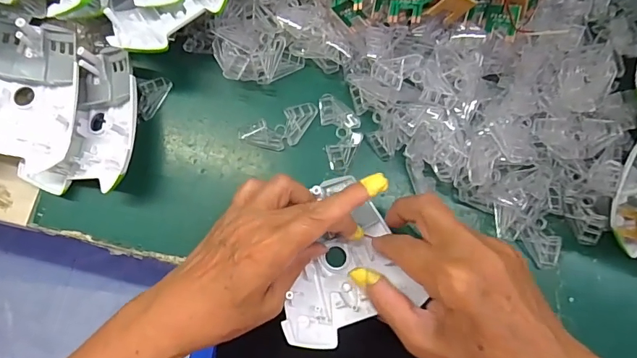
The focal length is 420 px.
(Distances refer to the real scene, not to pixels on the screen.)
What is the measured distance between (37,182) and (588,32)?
0.458 m

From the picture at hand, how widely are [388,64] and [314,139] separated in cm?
8.3

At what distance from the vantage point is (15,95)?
30.4cm

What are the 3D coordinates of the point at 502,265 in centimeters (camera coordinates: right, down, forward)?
(9.9, 4.6, 24.3)

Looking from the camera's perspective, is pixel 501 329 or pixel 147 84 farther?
pixel 147 84

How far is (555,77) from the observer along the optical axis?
0.345m

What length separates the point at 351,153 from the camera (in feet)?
1.125

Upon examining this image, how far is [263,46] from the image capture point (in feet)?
1.049

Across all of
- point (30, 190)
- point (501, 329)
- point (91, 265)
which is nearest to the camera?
point (501, 329)

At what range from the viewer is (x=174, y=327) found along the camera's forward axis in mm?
255

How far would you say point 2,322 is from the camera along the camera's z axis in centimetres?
65.8

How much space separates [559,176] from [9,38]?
442 millimetres

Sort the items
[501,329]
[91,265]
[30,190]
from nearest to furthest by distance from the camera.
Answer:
[501,329] → [30,190] → [91,265]

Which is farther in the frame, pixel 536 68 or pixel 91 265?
pixel 91 265

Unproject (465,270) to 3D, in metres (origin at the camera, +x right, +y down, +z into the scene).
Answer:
(0.077, 0.048, 0.238)

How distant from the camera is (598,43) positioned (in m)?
0.353

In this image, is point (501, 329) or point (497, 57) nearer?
point (501, 329)

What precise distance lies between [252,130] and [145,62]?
10.5 centimetres

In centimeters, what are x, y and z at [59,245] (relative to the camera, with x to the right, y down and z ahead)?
(-42.6, 10.8, 67.1)

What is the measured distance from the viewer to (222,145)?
0.337 m

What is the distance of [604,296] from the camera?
0.350 meters

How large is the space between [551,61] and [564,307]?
7.48 inches

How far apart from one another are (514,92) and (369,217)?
0.147 meters
